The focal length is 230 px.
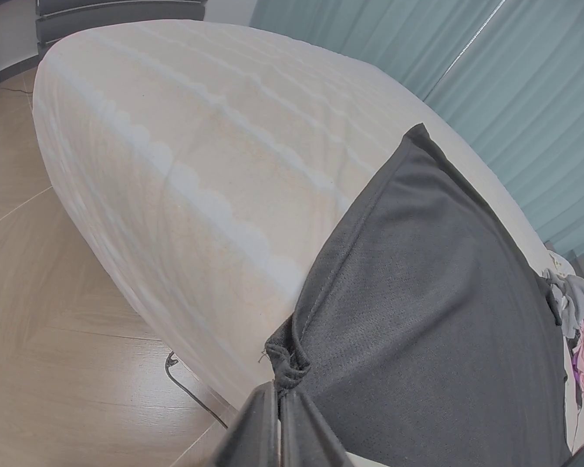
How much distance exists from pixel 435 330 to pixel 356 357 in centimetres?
7.4

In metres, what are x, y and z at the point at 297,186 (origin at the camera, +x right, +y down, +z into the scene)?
(0.004, -0.032, 0.154)

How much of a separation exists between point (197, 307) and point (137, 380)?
39.4cm

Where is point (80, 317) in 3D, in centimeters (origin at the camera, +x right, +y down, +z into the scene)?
(-45.5, 16.1, 34.4)

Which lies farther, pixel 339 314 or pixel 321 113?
pixel 321 113

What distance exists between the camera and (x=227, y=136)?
0.159 m

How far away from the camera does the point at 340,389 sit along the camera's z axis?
91 mm

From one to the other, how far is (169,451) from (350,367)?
474 mm

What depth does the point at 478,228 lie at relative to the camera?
26.1 cm

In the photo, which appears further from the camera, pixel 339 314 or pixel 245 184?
pixel 245 184

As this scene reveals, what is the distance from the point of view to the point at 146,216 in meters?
0.130

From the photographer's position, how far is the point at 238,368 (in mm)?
139

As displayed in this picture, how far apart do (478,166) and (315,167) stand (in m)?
0.830

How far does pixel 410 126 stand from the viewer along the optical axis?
16.37 inches

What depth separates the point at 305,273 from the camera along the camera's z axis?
0.120 meters

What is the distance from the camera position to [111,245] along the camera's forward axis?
20.6cm

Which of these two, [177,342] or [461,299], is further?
[177,342]

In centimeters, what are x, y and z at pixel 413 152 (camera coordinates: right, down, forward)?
(16.9, -11.7, 29.4)

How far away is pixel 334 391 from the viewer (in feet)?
0.295

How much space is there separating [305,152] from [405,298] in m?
0.134

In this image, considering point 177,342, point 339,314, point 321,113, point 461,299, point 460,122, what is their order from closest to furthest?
point 339,314, point 461,299, point 177,342, point 321,113, point 460,122

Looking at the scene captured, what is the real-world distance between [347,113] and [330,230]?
0.221m

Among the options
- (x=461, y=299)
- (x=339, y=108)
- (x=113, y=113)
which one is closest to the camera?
(x=113, y=113)
